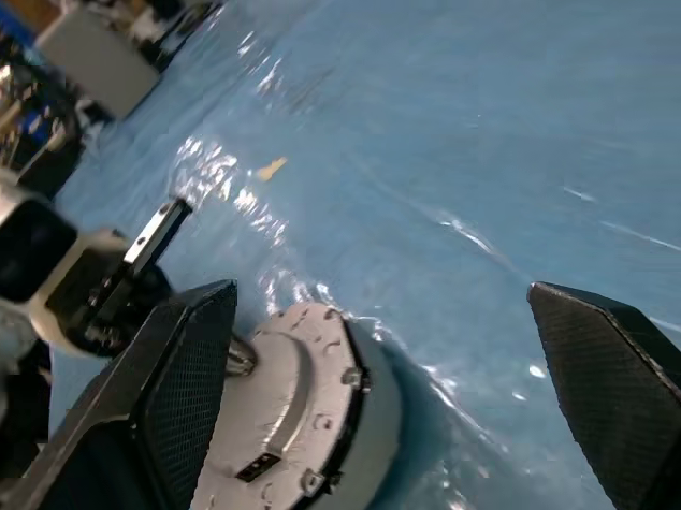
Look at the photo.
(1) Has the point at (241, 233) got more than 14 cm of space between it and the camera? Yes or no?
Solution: Yes
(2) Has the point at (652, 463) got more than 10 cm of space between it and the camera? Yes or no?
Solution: No
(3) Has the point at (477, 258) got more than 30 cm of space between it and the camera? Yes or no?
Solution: No
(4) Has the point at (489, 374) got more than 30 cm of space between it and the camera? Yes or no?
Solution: No
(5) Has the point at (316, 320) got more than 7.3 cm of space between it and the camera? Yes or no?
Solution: Yes
